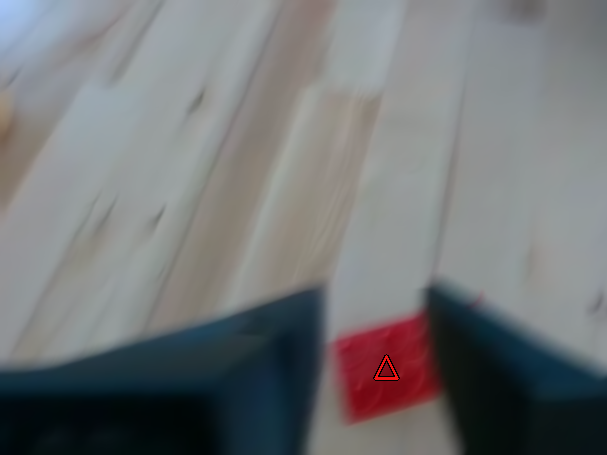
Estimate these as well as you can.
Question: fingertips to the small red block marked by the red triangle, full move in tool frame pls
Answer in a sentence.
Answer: It's 0.9 cm right, 4.7 cm down and 3.3 cm forward.

